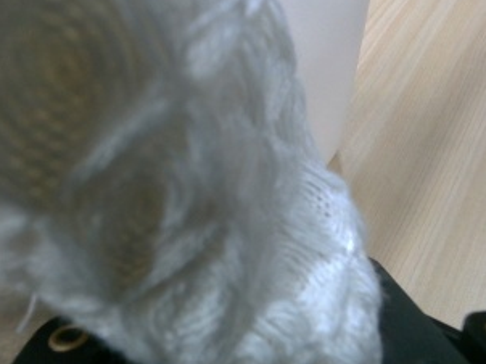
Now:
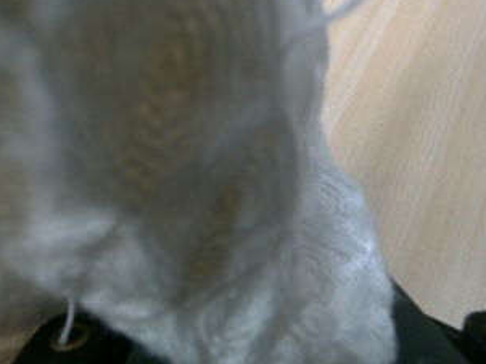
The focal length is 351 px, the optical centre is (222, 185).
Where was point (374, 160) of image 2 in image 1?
[432, 126]
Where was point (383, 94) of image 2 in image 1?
[441, 74]
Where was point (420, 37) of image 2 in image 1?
[475, 28]
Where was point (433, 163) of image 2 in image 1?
[484, 130]
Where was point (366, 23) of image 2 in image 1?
[425, 16]
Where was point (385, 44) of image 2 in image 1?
[443, 33]
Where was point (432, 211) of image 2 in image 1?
[482, 167]
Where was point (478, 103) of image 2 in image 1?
out of view
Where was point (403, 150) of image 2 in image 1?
[457, 119]
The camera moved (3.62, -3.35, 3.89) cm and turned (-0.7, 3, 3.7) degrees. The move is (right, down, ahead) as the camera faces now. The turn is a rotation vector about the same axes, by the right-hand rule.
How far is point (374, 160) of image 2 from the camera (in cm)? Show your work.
Match in image 1: (432, 126)
Lens distortion: small
Without the rotation = (432, 126) rotated by (0.7, -3, -3.7) degrees = (404, 111)
Shift in y = 111 − 160 = -49 px
Pixels from centre = 111 − 185 = -74 px
Depth = (focal length × move down − pixels from centre × move ahead) / shift = (351 × (-3.35) − (-74) × 3.89) / (-49) = (-1175.85 − (-287.86)) / (-49) = -887.99 / (-49) = 18.1 cm
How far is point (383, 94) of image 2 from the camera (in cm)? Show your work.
Match in image 1: (441, 74)
Lens distortion: small
Without the rotation = (441, 74) rotated by (0.7, -3, -3.7) degrees = (410, 60)
Shift in y = 60 − 94 = -34 px
Pixels from centre = 60 − 185 = -125 px
Depth = (focal length × move down − pixels from centre × move ahead) / shift = (351 × (-3.35) − (-125) × 3.89) / (-34) = (-1175.85 − (-486.25)) / (-34) = -689.6 / (-34) = 20.3 cm
